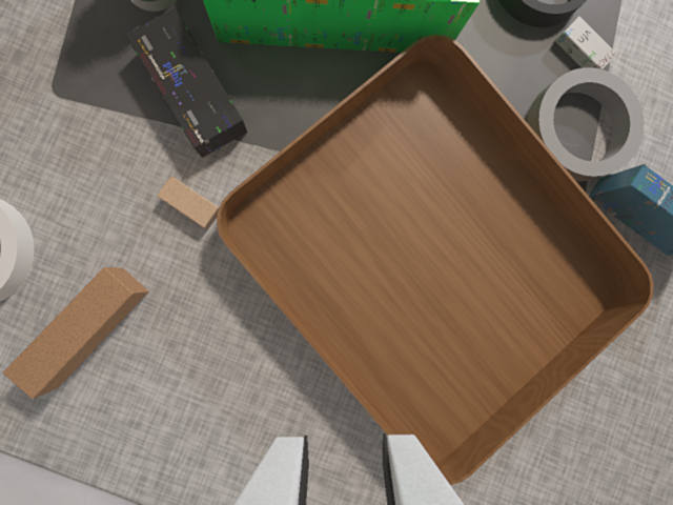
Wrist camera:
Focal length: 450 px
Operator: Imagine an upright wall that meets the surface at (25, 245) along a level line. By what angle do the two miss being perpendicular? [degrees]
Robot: 90
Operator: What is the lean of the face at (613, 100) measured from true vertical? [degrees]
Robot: 0
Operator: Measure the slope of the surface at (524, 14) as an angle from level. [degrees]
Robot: 90
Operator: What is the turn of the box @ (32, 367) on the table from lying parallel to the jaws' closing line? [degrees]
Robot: 47
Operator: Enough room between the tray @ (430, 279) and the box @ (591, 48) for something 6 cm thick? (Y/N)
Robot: Y
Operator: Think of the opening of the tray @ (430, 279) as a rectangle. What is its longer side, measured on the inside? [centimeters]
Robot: 30
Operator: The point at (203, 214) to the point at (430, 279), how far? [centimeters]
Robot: 22
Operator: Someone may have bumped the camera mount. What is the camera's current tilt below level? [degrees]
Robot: 85
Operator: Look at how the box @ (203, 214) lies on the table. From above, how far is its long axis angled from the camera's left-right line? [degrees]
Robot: 34
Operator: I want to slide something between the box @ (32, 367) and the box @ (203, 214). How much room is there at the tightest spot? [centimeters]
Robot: 7
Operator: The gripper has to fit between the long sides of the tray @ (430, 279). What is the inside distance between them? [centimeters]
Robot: 26
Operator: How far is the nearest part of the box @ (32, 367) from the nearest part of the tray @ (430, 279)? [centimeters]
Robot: 8
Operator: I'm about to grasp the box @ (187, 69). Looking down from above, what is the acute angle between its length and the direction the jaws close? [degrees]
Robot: 60
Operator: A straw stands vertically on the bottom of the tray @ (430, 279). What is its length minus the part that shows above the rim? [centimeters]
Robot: 4
